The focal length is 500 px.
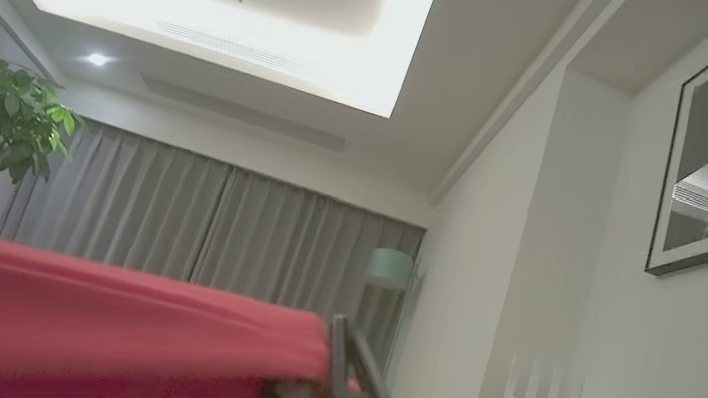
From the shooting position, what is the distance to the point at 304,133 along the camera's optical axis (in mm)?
3586

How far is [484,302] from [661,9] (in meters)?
1.06

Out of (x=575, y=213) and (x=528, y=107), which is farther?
(x=528, y=107)

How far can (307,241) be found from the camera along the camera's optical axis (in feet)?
11.74

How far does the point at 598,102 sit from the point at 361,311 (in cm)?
204.5

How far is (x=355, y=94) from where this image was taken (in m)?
3.09

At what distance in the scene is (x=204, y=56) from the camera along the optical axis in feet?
10.17

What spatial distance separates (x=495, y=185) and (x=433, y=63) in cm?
67.0

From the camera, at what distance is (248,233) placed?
3545 mm

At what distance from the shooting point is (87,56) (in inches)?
139.12

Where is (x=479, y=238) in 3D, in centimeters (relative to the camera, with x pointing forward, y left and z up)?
(226.8, -56.2, -18.1)

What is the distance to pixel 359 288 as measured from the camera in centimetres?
350.7

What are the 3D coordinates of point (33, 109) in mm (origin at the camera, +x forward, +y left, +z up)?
(2828, 1831, 514)

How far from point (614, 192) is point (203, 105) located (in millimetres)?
2801

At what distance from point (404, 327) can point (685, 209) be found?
6.890 feet

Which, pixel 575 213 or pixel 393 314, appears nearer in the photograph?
pixel 575 213

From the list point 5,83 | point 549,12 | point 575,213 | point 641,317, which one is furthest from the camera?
point 5,83

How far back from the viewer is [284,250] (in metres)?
3.54

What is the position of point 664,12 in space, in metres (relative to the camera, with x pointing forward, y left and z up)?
(1.652, -0.928, 0.549)

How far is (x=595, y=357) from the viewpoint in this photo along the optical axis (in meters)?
1.51

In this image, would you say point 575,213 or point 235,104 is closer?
point 575,213

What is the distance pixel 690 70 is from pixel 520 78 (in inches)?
31.86

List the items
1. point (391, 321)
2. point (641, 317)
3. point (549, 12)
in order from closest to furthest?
point (641, 317), point (549, 12), point (391, 321)
